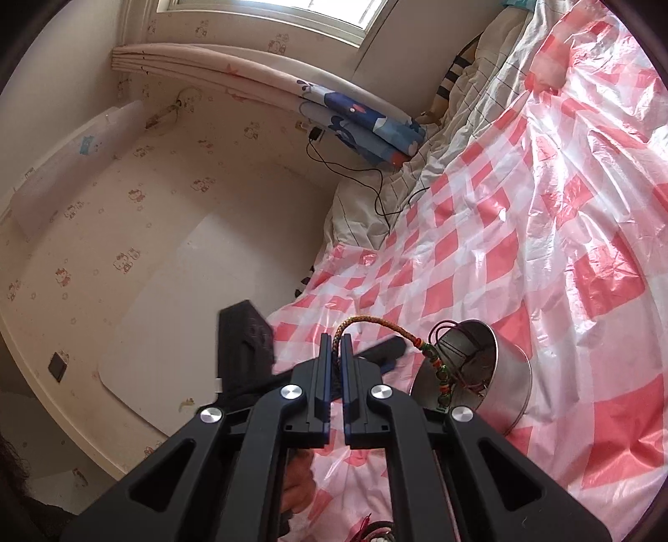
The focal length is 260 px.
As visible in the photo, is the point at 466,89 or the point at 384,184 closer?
the point at 466,89

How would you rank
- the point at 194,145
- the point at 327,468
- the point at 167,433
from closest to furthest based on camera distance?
the point at 327,468
the point at 167,433
the point at 194,145

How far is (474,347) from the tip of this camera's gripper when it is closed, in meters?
0.138

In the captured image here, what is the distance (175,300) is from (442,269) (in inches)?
33.82

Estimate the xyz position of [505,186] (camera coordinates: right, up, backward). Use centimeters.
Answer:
(24.3, 13.3, -29.1)

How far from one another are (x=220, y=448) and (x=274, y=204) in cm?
121.0

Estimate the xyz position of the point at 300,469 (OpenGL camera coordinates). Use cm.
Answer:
(-2.9, -15.6, -16.8)

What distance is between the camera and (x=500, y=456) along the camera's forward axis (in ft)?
0.151

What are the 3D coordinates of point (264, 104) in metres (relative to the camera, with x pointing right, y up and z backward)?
(-0.313, 0.772, -0.904)

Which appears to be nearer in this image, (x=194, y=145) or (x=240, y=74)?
(x=240, y=74)

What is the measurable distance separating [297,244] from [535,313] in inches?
40.03

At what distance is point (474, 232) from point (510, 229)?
0.273 feet

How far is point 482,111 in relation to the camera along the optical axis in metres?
0.437

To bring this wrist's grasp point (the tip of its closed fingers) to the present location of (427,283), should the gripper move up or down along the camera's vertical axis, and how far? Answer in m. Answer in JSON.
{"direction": "up", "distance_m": 0.030}

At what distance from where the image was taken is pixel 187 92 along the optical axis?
103.8 centimetres

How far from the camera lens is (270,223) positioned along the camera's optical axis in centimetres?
110.6

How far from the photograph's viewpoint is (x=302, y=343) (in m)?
0.560

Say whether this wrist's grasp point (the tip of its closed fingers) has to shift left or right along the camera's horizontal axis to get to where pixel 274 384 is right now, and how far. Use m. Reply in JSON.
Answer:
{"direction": "left", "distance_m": 0.040}

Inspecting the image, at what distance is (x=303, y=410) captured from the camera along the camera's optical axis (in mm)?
74

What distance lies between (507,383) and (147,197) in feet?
4.400

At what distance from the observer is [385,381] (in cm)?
33.3

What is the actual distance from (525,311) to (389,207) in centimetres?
69.2

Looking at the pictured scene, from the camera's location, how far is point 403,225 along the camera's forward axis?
65.6 centimetres

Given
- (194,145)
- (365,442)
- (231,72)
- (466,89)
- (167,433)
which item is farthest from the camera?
(194,145)

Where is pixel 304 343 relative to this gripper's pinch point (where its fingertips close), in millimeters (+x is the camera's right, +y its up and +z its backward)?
(-69, -104, -425)

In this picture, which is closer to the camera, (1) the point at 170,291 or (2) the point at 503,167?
(2) the point at 503,167

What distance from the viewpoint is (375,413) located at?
0.238 ft
